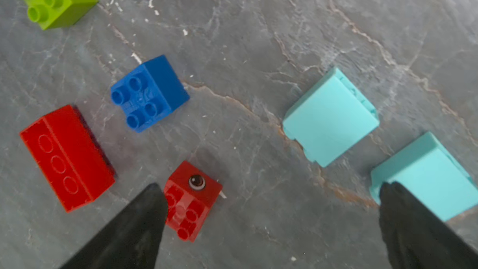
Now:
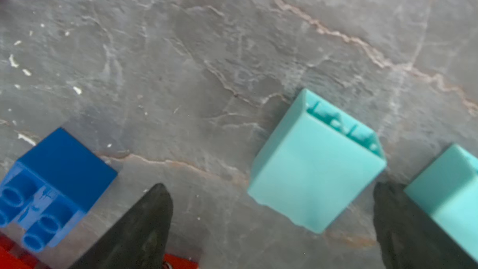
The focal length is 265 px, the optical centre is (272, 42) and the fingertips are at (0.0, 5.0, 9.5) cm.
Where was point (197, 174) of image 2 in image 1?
[245, 112]
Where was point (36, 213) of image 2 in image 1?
[144, 101]
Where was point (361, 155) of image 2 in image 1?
[365, 114]
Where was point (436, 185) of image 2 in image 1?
[410, 154]
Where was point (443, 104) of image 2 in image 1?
[425, 100]
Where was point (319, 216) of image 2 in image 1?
[327, 151]
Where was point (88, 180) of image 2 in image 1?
[175, 93]
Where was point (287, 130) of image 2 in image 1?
[318, 86]
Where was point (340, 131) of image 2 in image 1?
[355, 95]
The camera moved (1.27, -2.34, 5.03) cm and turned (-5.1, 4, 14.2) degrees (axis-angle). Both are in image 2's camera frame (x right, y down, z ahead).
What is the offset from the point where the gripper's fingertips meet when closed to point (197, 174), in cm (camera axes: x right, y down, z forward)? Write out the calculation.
Match in image 1: (245, 112)
Lens distortion: small
With the camera's turn undone = (245, 112) rotated by (5.1, -4, -14.2) degrees = (242, 95)
Shift in y = 95 − 174 = -79 px
Pixels from centre = 95 − 42 = 53 px
Depth = (focal length × move down − pixels from centre × move ahead) ÷ shift = (265 × (-2.34) − 53 × 5.03) ÷ (-79) = (-620.1 − 266.59) ÷ (-79) = -886.69 ÷ (-79) = 11.2 cm
Right of the camera ≈ -3.2 cm
Down from the camera ≈ 5.2 cm
Offset = (right, down, depth) − fingertips = (-3.2, 5.2, 11.2) − (0.0, 5.0, 9.5) = (-3.2, 0.2, 1.7) cm
Between the fingers? maybe
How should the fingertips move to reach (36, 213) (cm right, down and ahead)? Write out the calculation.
Match in image 1: (144, 101)
Lens distortion: small
With the camera's turn undone = (144, 101) rotated by (5.1, -4, -14.2) degrees = (140, 111)
Shift in x = 140 − 36 = 104 px
Pixels from centre = 140 − 272 = -132 px
Depth = (focal length × move right − pixels from centre × move ahead) ÷ shift = (265 × 1.27 − (-132) × 5.03) ÷ 104 = (336.55 − (-663.96)) ÷ 104 = 1000.51 ÷ 104 = 9.6 cm
Right of the camera ≈ -8.6 cm
Down from the camera ≈ 5.8 cm
Offset = (right, down, depth) − fingertips = (-8.6, 5.8, 9.6) − (0.0, 5.0, 9.5) = (-8.6, 0.8, 0.1) cm
Between the fingers? no
